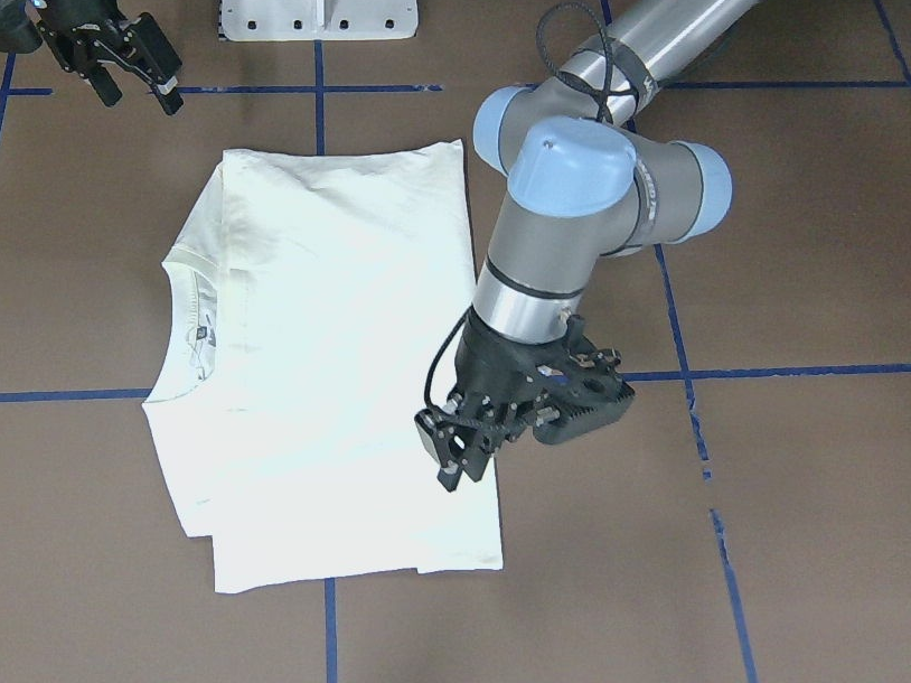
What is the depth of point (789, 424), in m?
0.843
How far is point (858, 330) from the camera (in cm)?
88.9
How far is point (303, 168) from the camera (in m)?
0.930
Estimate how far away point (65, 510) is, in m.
0.772
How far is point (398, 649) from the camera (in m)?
0.727
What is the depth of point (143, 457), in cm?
79.4
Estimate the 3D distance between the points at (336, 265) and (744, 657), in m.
0.567
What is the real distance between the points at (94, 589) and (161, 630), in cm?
7.8
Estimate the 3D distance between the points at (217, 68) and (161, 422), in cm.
47.5
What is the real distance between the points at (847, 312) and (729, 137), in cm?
26.4
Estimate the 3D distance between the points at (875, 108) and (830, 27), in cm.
13.9
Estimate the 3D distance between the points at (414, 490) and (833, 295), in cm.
55.4
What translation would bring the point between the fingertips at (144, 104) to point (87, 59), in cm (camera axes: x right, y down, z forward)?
-4.7, -3.7, -3.2
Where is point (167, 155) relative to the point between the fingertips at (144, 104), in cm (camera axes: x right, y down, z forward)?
-1.7, 2.7, 14.8
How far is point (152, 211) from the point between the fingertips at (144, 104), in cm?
15.5
